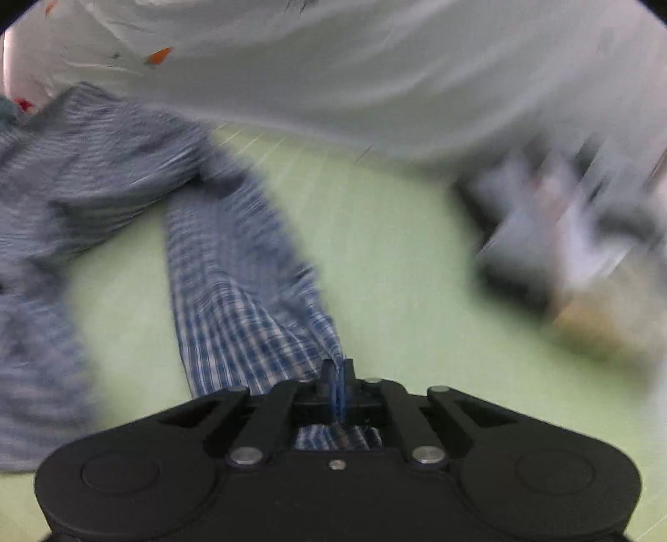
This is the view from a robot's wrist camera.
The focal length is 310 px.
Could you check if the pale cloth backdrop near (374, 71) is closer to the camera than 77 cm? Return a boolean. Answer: true
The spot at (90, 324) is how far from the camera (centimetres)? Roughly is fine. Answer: 19
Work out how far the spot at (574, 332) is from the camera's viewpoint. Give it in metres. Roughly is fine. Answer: 0.27
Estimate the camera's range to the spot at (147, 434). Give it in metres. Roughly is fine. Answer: 0.06
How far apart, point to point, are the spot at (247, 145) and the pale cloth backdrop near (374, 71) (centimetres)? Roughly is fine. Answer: 23
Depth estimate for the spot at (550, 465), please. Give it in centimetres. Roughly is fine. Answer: 4
